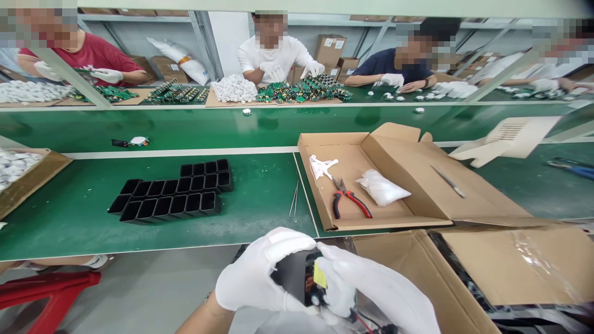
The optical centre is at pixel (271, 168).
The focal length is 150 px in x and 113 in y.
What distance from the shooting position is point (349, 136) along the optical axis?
59.7 cm

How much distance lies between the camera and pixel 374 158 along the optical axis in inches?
19.65

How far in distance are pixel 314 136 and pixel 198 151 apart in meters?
0.449

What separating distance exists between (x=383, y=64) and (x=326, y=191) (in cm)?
124.7

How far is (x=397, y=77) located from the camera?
0.882m

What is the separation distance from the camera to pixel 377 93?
1025 mm

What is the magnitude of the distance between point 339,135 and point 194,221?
63.6 cm

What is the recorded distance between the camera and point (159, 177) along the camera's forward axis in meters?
0.389

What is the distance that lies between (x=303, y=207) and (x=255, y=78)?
0.977 m

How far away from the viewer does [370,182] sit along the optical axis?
396 mm

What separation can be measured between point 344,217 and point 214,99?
0.944m

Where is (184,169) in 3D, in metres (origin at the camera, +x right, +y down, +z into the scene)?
(-0.239, 0.005, 0.407)

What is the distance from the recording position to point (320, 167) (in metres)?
0.468

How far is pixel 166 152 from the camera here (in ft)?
1.673

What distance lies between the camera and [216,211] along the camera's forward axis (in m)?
0.371

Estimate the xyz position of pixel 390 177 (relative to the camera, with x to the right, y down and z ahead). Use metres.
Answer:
(0.366, 0.040, 0.452)

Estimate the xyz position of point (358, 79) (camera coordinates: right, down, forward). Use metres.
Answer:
(0.565, -0.753, 0.950)

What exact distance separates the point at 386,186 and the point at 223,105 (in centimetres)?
83.9
